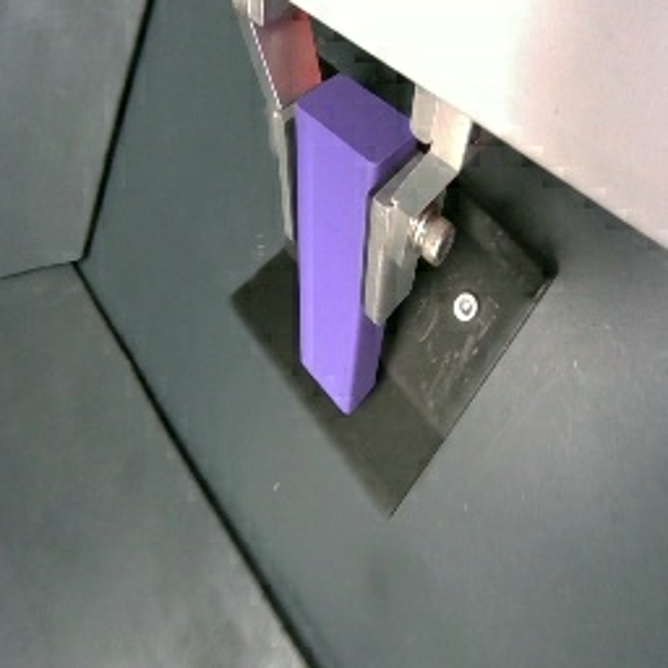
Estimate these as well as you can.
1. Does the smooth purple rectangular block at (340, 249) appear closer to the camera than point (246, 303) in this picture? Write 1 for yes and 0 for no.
1
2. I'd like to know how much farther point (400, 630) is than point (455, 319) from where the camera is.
4 centimeters
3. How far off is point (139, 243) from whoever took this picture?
32 centimeters
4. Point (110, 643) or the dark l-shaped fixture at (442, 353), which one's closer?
the dark l-shaped fixture at (442, 353)
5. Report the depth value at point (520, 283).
12 centimeters
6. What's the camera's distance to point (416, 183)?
11 centimeters
